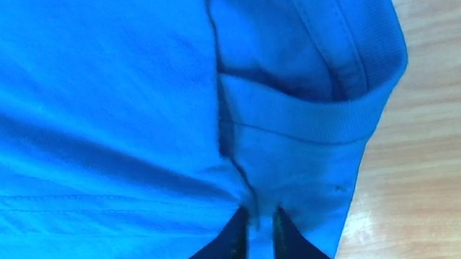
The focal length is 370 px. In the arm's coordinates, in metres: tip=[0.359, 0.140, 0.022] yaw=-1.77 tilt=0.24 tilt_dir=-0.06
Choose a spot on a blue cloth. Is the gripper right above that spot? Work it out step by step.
Blue cloth: at (155, 87)
Where the gripper would land: (260, 217)
Error right in the picture ~ -0.032 m
Error up in the picture ~ 0.057 m
Picture right, in the arm's axes = (cos(yaw), sin(yaw)) = (cos(-1.77), sin(-1.77)) = (-0.198, -0.980)
Picture up, in the arm's axes = (-sin(yaw), cos(yaw)) = (0.980, -0.198)
Move = error right * picture right + error up * picture up = -0.032 * (-0.198, -0.980) + 0.057 * (0.980, -0.198) = (0.062, 0.020) m
Target = tip + move = (0.359, 0.140) + (0.062, 0.020) = (0.421, 0.160) m
Distance to move = sqrt(0.062**2 + 0.020**2) = 0.065 m
Lined up (within 0.02 m)? 0.065 >= 0.02, so no
